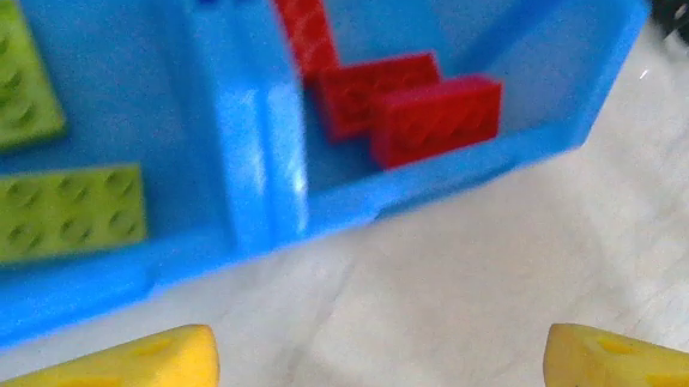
Based on the image, should the gripper go right or left to steer clear of the green brick near (67, 212)? Answer: Right
Can you tell me whether moving the gripper 10 centimetres forward would leave its fingertips short of the green brick near (67, 212)? Answer: No
